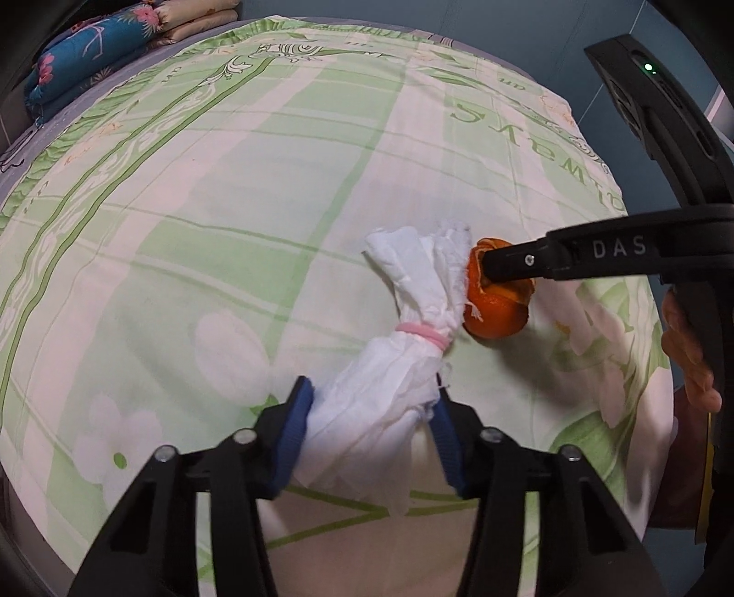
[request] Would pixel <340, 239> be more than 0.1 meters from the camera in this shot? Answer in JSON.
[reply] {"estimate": true}
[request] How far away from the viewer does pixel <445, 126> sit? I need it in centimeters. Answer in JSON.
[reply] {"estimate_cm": 26.2}
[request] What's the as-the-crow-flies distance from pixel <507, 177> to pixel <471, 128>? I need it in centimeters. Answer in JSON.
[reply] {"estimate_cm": 9.2}
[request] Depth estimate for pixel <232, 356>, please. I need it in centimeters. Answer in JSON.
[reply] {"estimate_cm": 12.4}
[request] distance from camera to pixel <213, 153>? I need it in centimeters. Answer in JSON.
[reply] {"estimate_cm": 19.7}
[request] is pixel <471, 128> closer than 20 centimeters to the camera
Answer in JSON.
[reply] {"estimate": false}
